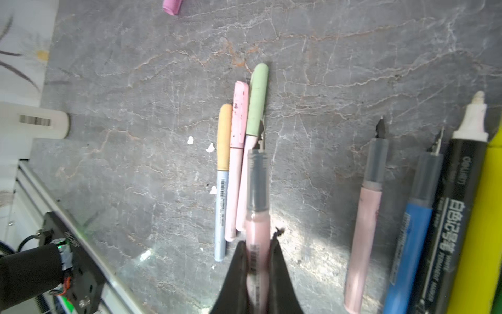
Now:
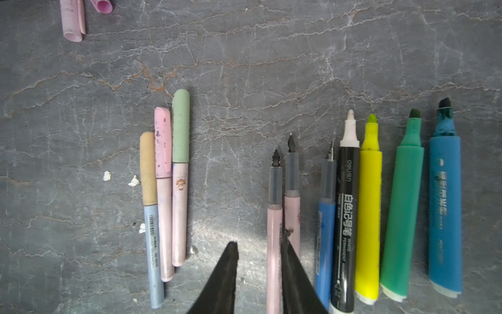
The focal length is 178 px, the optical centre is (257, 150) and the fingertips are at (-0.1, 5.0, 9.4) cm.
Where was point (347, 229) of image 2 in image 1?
[448, 243]
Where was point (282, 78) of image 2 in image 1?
[377, 51]
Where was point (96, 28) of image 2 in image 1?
[194, 10]
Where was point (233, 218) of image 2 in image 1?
[297, 199]
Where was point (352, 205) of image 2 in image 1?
[461, 215]
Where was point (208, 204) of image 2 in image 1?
[273, 180]
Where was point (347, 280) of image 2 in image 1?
[437, 306]
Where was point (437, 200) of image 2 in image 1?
out of view
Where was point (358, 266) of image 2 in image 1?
[455, 293]
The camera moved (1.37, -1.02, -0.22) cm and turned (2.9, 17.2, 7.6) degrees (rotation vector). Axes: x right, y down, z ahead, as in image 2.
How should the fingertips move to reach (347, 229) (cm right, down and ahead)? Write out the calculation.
In image 1: (448, 243)
Lens distortion: small
With the camera's turn undone = (448, 243) rotated by (-2.9, -17.2, -7.6) degrees = (370, 214)
Shift in x = 370 - 347 = 23 px
Pixels from centre = 370 - 257 = 113 px
Depth = (focal length · move right - pixels from centre · move ahead) / shift = (178 · 1.37 - 113 · (-0.22)) / 23 = (243.86 - (-24.86)) / 23 = 268.72 / 23 = 11.7 cm
Right of the camera ≈ 5.9 cm
Down from the camera ≈ 4.8 cm
From the fingertips = (right, down, depth) - fingertips = (5.9, 4.8, 11.7) - (-0.1, 5.0, 9.4) = (6.0, -0.2, 2.3) cm
Between the fingers? no
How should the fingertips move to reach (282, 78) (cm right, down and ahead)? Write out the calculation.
In image 1: (377, 51)
Lens distortion: small
With the camera's turn undone = (377, 51) rotated by (-2.9, -17.2, -7.6) degrees = (298, 64)
Shift in x = 298 - 282 = 16 px
Pixels from centre = 298 - 257 = 41 px
Depth = (focal length · move right - pixels from centre · move ahead) / shift = (178 · 1.37 - 41 · (-0.22)) / 16 = (243.86 - (-9.02)) / 16 = 252.88 / 16 = 15.8 cm
Right of the camera ≈ 2.2 cm
Down from the camera ≈ -6.0 cm
From the fingertips = (right, down, depth) - fingertips = (2.2, -6.0, 15.8) - (-0.1, 5.0, 9.4) = (2.3, -11.0, 6.4) cm
Between the fingers? no
